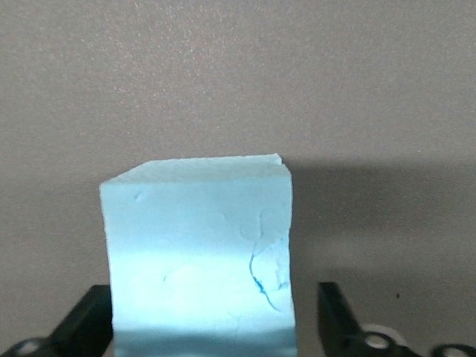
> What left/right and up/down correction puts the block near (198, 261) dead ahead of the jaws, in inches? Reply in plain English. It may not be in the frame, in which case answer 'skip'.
Relative to where the gripper currently aims, the block near (198, 261) lies 0.1 inches left and 1.5 inches up.
